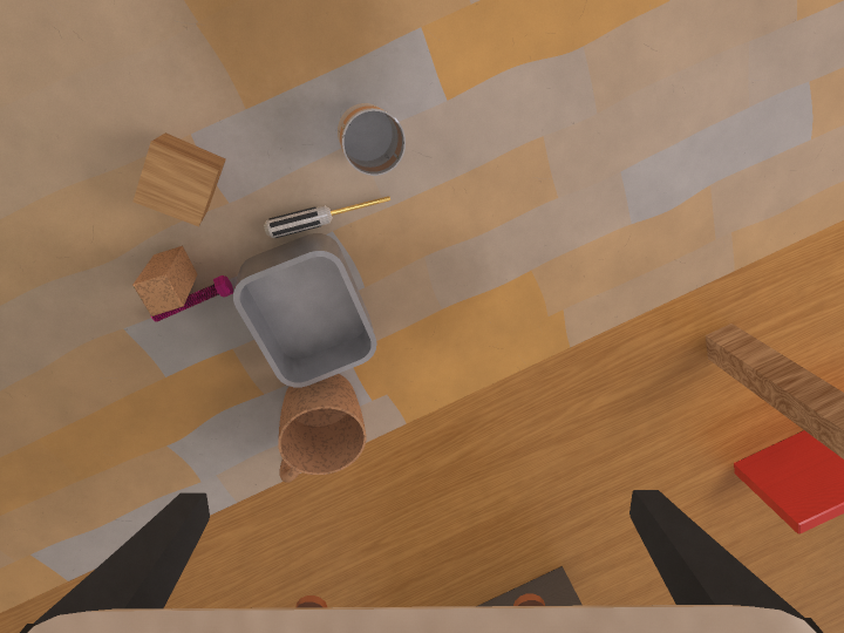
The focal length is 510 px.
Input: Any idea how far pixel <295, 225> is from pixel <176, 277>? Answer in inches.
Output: 3.7
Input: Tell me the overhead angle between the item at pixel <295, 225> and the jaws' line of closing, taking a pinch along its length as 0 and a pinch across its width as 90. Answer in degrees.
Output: 11
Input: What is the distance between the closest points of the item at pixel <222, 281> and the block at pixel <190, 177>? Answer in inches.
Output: 2.0
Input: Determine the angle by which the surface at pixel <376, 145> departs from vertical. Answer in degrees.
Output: 90
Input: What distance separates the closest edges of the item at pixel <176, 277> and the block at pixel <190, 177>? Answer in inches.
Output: 1.4
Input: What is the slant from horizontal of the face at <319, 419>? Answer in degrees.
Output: 0
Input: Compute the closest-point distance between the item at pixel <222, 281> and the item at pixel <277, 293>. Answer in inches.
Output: 0.2
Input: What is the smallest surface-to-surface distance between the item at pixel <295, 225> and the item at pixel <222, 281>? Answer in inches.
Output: 2.0
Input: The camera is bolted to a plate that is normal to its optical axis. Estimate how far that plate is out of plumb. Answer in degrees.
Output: 60
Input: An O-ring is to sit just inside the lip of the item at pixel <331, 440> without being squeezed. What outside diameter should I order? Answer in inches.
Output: 2.8
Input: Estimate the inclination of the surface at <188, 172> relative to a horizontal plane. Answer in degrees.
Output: 0
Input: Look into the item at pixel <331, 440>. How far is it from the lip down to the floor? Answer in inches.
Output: 2.4
